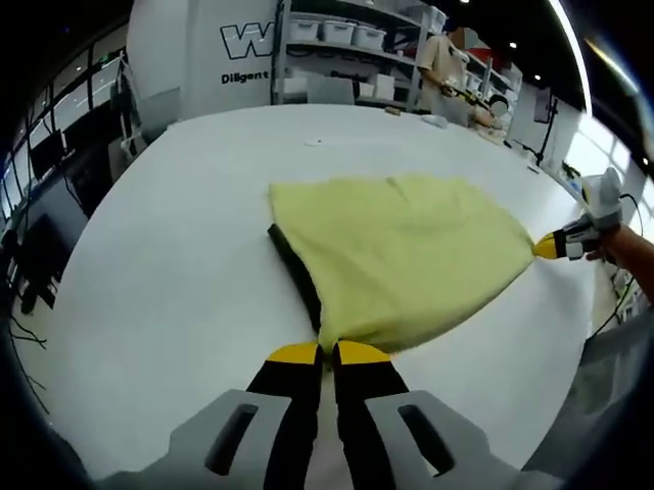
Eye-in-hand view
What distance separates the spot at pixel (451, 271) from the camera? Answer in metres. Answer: Approximately 0.187 metres.
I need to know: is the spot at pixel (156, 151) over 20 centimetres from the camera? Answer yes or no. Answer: yes
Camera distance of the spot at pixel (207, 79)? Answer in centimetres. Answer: I'd say 150.3 centimetres.
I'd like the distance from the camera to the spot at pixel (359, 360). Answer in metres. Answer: Its depth is about 0.085 metres.
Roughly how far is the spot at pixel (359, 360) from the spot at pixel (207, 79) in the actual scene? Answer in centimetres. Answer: Roughly 266.2 centimetres.
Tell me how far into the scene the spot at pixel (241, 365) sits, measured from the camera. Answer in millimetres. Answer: Depth: 120 millimetres.
